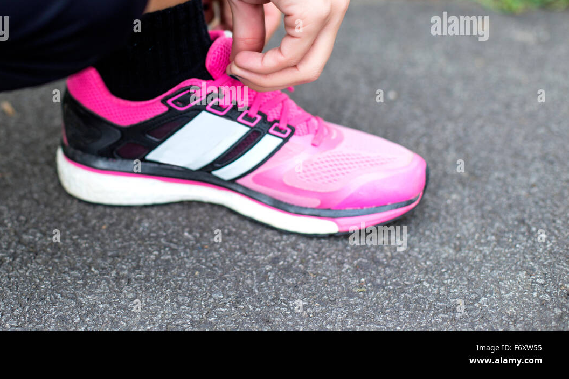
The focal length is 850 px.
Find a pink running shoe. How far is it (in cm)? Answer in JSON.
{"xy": [230, 154], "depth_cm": 61.2}
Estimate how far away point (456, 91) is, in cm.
80.8
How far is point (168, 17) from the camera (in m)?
0.563
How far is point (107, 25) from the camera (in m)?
0.452
